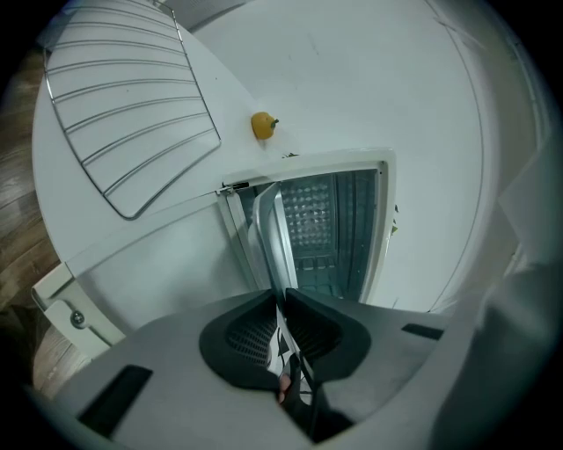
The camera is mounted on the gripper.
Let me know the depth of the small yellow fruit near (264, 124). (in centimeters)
38.2

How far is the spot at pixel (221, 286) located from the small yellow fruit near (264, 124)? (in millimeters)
480

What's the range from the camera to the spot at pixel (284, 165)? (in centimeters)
16.5

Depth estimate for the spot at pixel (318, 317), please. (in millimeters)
68

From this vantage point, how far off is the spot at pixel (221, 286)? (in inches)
7.2

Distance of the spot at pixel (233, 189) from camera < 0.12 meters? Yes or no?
No.

